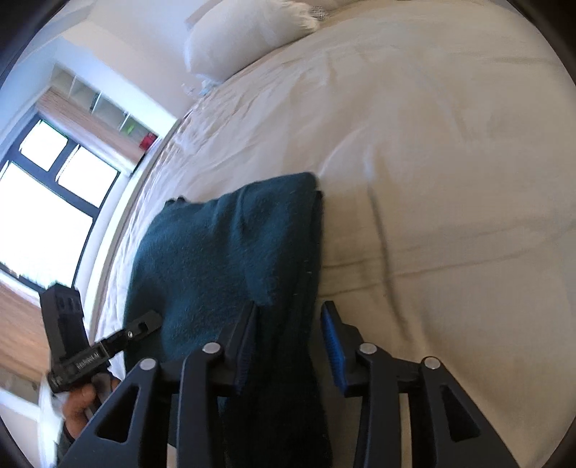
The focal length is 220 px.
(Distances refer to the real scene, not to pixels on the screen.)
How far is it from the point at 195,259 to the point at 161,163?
68.9cm

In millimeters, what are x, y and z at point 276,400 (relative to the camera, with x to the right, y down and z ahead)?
(-7, 91, 109)

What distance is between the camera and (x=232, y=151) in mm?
354

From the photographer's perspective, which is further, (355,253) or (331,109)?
(331,109)

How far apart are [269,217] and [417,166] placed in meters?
0.13

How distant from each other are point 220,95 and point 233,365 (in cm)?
95.4

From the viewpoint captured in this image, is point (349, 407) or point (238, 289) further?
point (238, 289)

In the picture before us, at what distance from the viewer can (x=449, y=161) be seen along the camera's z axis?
0.427ft

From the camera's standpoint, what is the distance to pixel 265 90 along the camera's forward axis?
0.43 m

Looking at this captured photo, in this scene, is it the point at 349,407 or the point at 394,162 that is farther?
the point at 394,162

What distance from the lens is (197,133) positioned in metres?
0.58

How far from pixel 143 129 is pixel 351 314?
8.212 feet

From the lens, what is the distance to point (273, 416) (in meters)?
0.10

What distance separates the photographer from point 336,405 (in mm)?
107

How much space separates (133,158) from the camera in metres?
1.76

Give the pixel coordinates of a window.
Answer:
[47,201]

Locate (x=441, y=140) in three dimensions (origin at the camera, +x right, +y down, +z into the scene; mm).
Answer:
(133, -93, 141)

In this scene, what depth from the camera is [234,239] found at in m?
0.18
